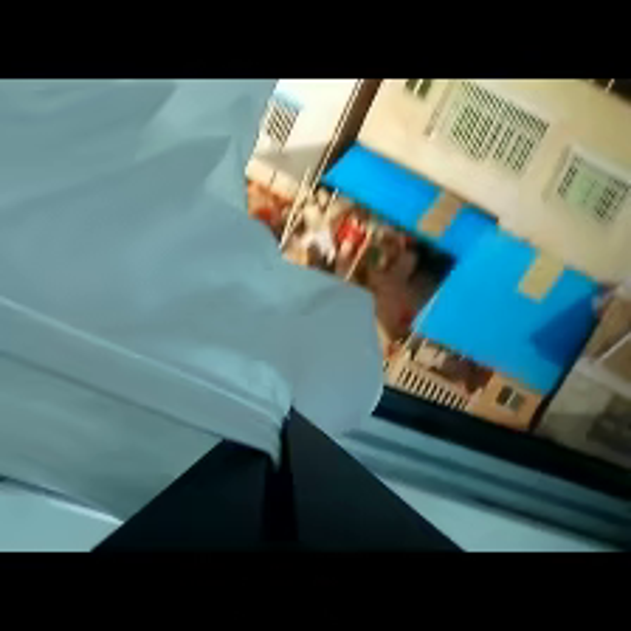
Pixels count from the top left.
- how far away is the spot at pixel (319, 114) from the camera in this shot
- 43.9 cm
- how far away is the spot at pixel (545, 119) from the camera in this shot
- 45.0 cm
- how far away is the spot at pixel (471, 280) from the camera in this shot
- 46.8 cm
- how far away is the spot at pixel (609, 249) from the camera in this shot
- 46.6 cm
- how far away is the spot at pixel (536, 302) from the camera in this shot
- 47.3 cm
